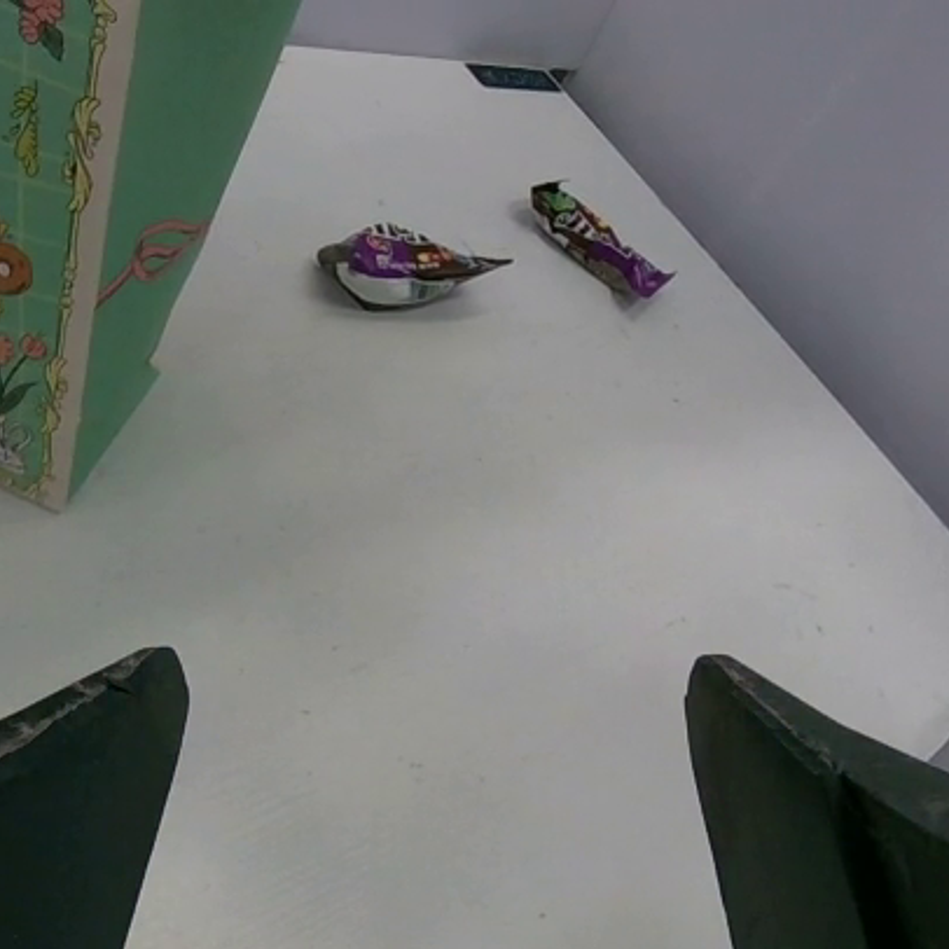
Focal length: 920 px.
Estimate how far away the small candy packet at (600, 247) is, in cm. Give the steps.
Real size ≈ 12.4 cm
Opposite edges: (533, 192), (656, 293)
Size in pixels = √((656 − 533)² + (293 − 192)²) = 159 px
Depth = focal length × real size ÷ size in pixels = 920 × 12.4 ÷ 159 = 71.7 cm
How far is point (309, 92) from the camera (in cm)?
69.2
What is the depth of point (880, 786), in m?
0.088
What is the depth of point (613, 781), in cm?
46.6
